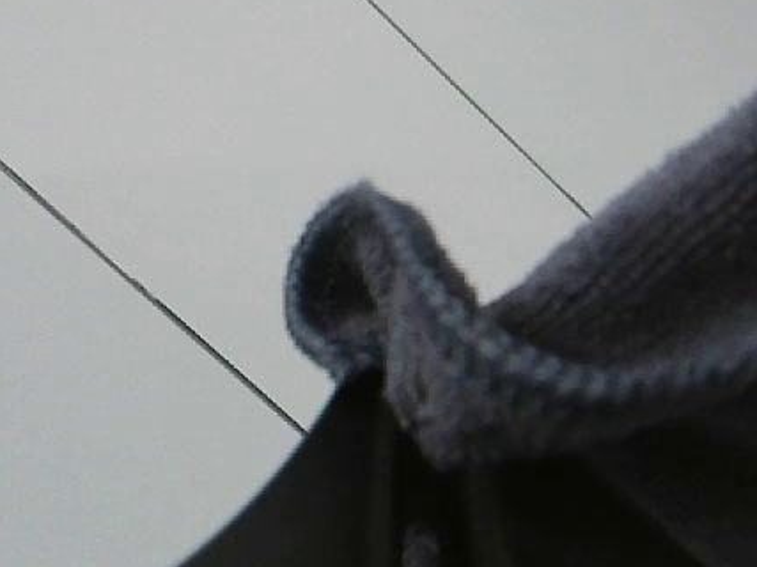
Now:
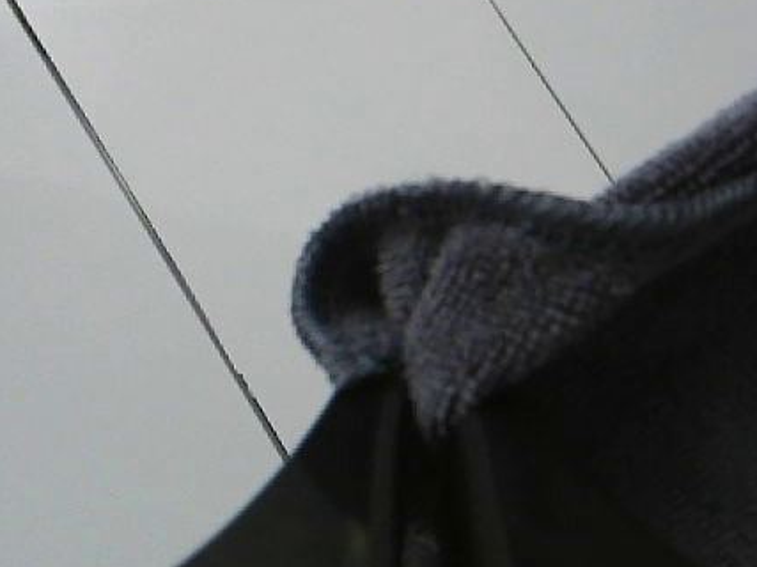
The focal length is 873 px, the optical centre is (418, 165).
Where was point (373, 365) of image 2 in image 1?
on the gripper
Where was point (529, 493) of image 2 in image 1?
on the gripper
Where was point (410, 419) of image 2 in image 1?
on the gripper
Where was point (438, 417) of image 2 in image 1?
on the gripper
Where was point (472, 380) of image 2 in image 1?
on the gripper
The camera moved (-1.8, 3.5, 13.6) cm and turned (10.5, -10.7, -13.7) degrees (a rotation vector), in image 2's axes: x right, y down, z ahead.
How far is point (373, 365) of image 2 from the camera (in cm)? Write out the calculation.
Match in image 1: it moves with the camera, so can't triangulate
Estimated depth ≈ 10.4 cm
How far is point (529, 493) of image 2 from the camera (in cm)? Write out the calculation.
Match in image 1: it moves with the camera, so can't triangulate
Estimated depth ≈ 7.8 cm
